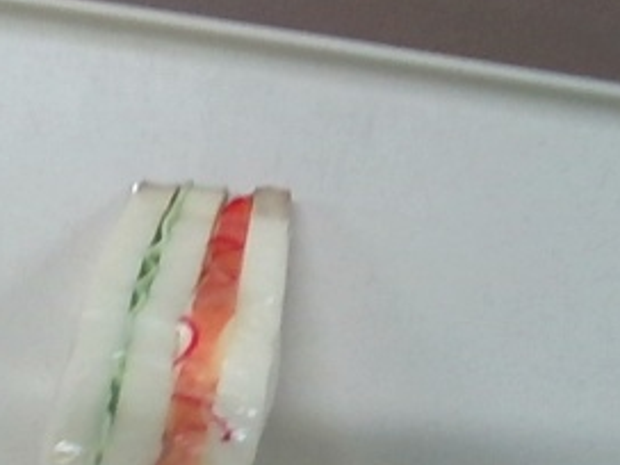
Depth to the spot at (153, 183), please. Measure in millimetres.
Maybe 267 millimetres.
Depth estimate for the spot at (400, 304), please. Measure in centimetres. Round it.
28 centimetres, roughly.
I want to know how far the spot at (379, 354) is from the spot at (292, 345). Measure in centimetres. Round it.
Estimated: 3 centimetres.
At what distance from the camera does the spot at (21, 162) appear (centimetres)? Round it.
26 centimetres, roughly.
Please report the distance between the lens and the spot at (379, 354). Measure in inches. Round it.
11 inches, roughly.
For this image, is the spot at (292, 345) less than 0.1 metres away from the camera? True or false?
False
